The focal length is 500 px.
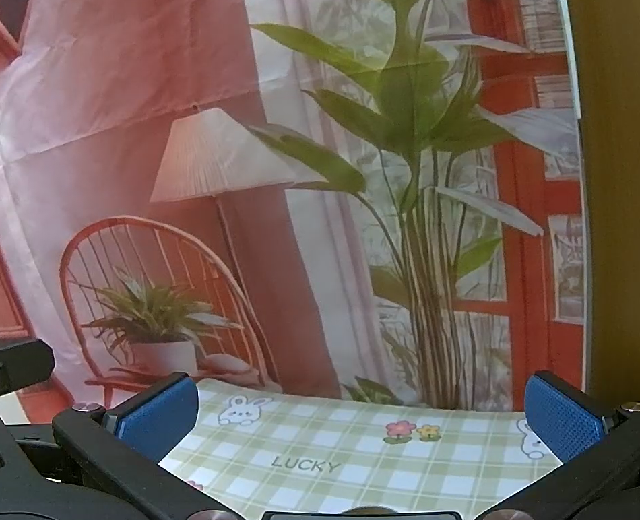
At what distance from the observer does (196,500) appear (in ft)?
0.207

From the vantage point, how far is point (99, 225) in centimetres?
83.7

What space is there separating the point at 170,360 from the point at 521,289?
0.657 m

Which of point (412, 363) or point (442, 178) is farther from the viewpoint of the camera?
point (412, 363)

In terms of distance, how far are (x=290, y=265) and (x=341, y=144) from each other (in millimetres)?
204

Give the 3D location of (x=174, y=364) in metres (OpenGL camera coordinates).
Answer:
(-0.288, -0.204, -0.953)

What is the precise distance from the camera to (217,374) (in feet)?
3.045

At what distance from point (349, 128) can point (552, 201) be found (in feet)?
0.907

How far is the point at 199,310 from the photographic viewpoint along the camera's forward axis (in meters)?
0.861

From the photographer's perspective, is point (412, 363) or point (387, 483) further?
point (412, 363)

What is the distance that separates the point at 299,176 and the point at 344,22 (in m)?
0.218

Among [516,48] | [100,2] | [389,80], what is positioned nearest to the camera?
[516,48]

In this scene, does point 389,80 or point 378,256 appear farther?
point 378,256

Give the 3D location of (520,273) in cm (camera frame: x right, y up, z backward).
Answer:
(26.5, -1.8, -63.6)

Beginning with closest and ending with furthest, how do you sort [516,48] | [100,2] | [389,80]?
[516,48]
[389,80]
[100,2]

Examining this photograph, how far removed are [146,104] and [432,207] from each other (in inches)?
17.78

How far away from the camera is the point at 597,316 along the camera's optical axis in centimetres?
66.1

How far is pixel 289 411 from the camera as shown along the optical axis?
31.03 inches

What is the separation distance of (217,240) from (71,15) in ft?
1.528

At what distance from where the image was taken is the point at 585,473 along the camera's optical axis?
0.208ft

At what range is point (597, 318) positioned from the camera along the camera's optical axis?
663 mm

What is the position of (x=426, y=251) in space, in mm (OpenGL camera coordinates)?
(144, 11, -676)

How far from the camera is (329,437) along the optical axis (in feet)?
2.307
